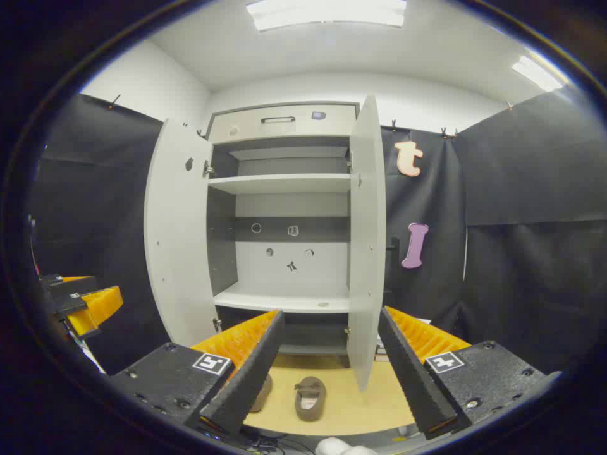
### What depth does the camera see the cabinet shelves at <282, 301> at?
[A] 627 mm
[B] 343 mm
A

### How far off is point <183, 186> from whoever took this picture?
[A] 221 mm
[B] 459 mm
B

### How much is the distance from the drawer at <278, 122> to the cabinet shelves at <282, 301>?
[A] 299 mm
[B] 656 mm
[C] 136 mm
B

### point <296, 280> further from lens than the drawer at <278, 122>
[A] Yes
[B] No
A

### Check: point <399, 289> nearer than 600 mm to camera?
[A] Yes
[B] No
B

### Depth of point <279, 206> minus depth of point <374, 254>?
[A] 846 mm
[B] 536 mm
B

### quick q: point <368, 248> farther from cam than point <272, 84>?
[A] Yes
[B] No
B

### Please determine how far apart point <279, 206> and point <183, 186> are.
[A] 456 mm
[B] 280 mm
A

